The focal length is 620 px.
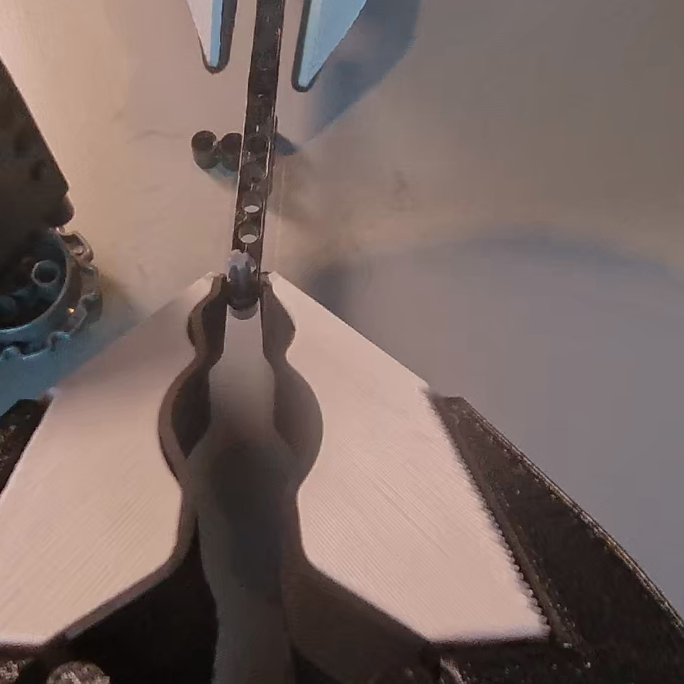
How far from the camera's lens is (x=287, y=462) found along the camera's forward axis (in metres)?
0.158

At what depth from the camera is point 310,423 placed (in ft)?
0.328

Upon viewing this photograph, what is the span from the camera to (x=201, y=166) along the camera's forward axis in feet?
0.576

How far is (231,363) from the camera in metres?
0.163

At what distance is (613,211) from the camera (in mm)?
189

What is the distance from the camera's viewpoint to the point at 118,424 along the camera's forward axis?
0.287 ft

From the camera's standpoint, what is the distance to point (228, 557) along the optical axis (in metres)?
0.151
